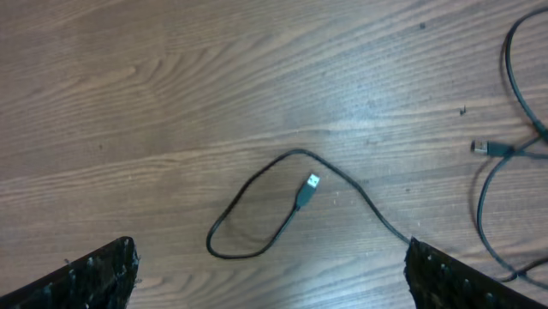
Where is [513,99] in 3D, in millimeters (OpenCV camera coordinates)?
(261, -61, 302)

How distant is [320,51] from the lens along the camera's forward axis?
0.331 meters

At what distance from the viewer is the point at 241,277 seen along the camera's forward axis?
35.5 cm

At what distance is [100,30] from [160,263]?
0.324m

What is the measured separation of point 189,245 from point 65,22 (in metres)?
0.350

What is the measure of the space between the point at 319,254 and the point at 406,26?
28.6 cm

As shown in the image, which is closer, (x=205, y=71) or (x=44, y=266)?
(x=205, y=71)

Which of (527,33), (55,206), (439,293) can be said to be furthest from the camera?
(55,206)

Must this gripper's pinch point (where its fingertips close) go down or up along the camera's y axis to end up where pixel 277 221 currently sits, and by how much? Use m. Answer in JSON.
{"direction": "down", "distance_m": 0.049}

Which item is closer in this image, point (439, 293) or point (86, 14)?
point (439, 293)

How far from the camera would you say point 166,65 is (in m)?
0.361

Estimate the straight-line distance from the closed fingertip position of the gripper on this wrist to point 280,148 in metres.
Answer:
0.250

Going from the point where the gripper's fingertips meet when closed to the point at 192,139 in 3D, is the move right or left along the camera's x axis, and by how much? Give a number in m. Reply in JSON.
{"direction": "left", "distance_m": 0.106}

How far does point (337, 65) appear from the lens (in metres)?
0.329

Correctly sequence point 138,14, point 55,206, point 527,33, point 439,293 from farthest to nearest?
point 55,206 > point 138,14 > point 527,33 > point 439,293

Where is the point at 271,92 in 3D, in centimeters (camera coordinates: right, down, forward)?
(-0.5, -7.7, 34.2)

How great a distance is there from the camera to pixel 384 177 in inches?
12.79

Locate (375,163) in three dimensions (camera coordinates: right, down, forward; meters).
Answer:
(0.117, 0.010, 0.326)

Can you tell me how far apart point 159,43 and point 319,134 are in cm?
23.9

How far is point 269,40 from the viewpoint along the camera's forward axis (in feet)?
1.115

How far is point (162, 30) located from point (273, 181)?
0.799 feet

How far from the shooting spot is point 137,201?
37.3cm

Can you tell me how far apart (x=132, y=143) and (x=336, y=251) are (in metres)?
0.298

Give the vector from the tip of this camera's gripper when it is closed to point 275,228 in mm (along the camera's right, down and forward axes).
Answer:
(1, 57, 251)

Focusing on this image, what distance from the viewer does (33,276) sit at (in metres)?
0.402

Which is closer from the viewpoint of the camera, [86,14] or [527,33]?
[527,33]

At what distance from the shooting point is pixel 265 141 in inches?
13.55
